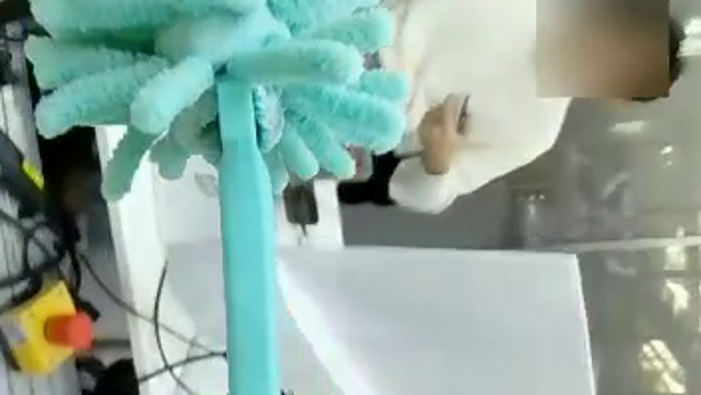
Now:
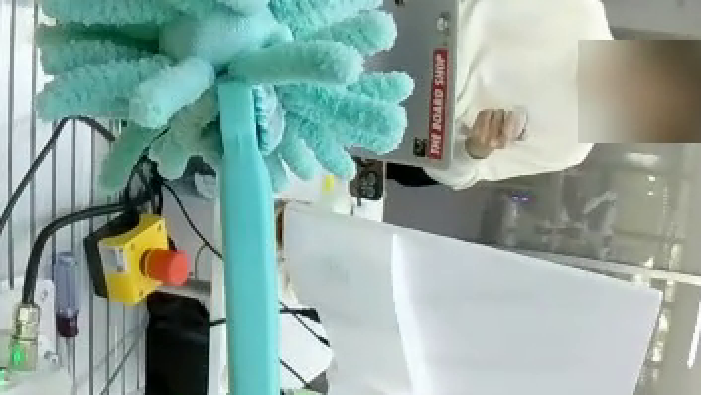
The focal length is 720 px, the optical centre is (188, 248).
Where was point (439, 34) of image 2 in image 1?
hidden
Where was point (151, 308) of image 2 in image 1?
[89, 370]
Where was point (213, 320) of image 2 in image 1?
[140, 377]
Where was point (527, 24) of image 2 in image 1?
[471, 12]
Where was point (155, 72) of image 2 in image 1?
moved
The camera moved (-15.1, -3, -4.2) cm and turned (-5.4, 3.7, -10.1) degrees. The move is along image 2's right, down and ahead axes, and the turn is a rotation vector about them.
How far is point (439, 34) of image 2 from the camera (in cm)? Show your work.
Match in image 1: hidden, so can't triangulate
Depth by eye ≈ 89.5 cm
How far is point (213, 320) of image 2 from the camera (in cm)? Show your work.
Match in image 1: (140, 377)
Lens distortion: small
Corrected for the turn = (140, 377) rotated by (5.4, -3.7, 10.1) degrees = (78, 295)
Parallax in x = 78 - 213 = -135 px
Pixels from centre = 78 - 188 = -110 px
Depth = (focal length · move right - pixels from centre · move ahead) / parallax = (720 · (-15.1) - (-110) · (-4.2)) / (-135) = (-10872 - 462) / (-135) = -11334 / (-135) = 84.0 cm
